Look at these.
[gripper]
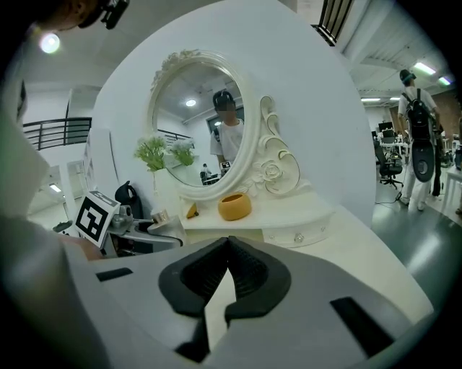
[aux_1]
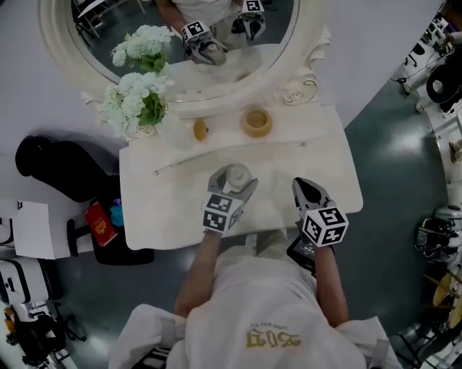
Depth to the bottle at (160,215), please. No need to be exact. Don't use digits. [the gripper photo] Eighteen centimetres
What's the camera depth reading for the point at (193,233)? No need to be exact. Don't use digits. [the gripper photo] Forty-three centimetres
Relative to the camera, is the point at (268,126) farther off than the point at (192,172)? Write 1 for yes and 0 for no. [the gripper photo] 0
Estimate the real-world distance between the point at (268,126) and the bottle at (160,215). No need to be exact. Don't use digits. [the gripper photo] Thirty-five centimetres
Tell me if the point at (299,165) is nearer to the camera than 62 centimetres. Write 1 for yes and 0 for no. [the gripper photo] 1
